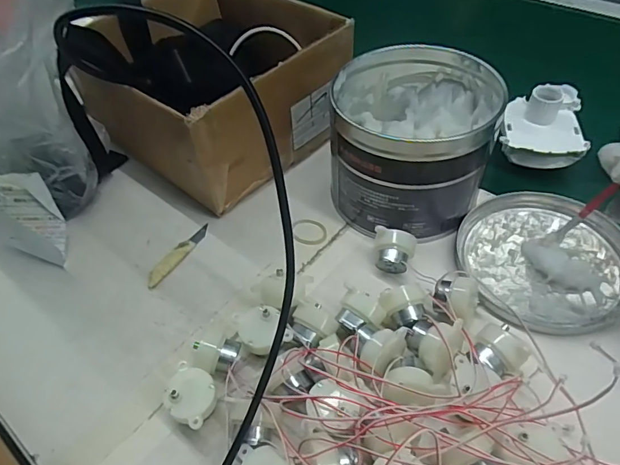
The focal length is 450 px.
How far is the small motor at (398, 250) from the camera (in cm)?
35.0
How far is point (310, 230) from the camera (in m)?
0.383
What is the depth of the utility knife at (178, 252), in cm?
37.9
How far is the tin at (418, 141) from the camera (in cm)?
37.3
